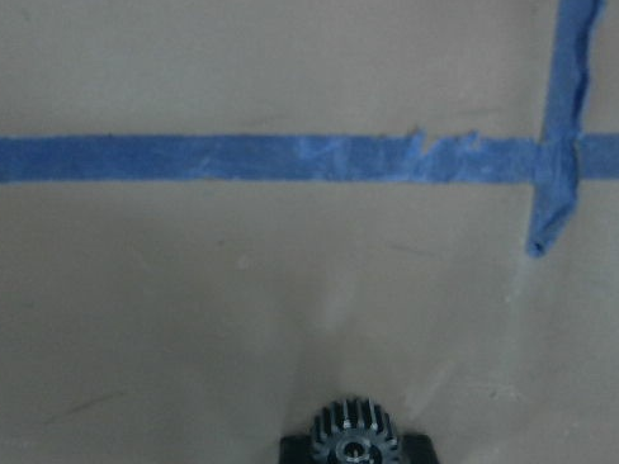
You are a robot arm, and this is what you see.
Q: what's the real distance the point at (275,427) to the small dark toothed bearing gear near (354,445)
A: about 2.0 cm
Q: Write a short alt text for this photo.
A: A dark toothed gear at the bottom edge of a plain grey surface marked with crossing strips of blue tape.
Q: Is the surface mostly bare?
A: Yes, mostly bare
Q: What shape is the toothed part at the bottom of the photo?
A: Round, with teeth around the edge
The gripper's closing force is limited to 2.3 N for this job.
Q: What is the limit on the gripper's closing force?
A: The closing force is limited to 2.3 N.
